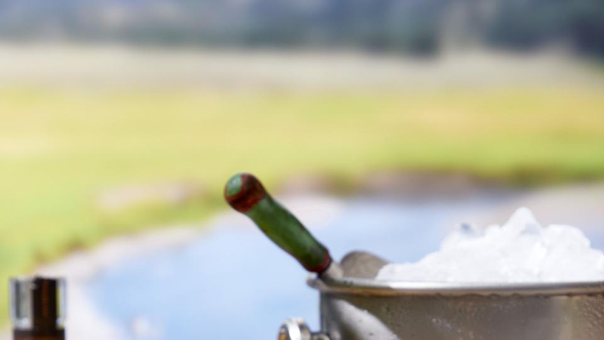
* **the red tip of handle at (243, 191) depth estimate:** 1112 mm
* **depth to the metal scoop at (294, 232):** 1156 mm
* **camera range to point (465, 270):** 1107 mm
* **distance the metal scoop at (294, 232) to the red tip of handle at (243, 191):** 71 mm
